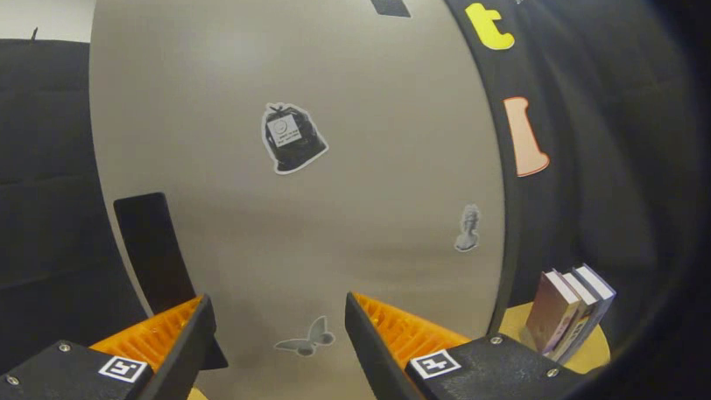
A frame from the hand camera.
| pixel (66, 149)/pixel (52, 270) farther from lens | pixel (66, 149) |
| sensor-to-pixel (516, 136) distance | 831 mm |
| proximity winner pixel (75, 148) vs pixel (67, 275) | pixel (67, 275) |
